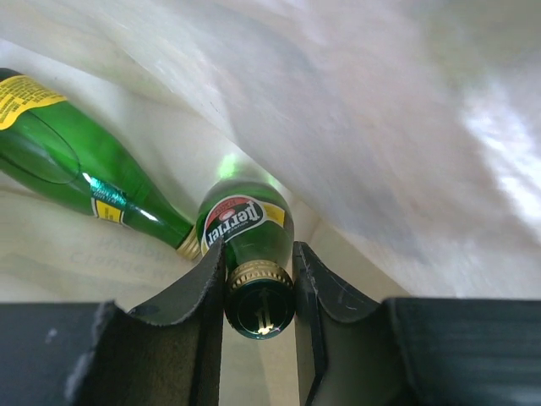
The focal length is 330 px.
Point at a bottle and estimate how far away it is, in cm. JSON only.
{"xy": [57, 152], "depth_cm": 21.9}
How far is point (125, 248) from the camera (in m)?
0.284
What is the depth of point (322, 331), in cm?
7.4
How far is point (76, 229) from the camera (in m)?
0.277
